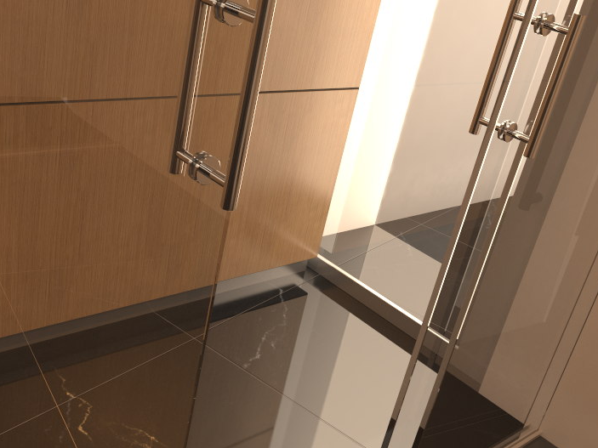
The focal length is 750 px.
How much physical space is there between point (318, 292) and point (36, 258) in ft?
8.34

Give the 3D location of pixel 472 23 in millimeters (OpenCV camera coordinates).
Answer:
(652, -756, 2892)

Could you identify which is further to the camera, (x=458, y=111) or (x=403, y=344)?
(x=403, y=344)

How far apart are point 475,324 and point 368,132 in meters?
1.47

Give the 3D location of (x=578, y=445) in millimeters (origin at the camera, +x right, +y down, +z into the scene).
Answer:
(1001, 796, 2759)

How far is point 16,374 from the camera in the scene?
1068 millimetres

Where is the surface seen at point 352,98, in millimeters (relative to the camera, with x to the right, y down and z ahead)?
(228, -539, 3253)

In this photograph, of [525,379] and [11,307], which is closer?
[11,307]

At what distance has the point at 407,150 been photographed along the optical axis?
3189mm

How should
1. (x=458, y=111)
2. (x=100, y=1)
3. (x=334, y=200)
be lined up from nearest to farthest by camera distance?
(x=100, y=1) → (x=458, y=111) → (x=334, y=200)

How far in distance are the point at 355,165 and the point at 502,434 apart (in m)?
1.34

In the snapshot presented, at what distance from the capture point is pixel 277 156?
3.09 metres

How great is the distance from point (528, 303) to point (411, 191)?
1067 millimetres

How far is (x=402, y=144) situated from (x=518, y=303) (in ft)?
3.90

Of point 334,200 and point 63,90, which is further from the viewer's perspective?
point 334,200

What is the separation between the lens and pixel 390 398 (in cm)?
287

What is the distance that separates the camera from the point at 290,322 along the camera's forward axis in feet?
10.5

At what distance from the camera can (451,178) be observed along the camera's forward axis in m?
3.06

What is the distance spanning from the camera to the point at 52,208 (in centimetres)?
99

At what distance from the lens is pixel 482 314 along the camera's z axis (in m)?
2.03

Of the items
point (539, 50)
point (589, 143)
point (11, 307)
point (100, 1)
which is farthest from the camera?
point (589, 143)

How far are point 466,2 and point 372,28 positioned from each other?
41 centimetres

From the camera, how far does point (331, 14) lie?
294 centimetres
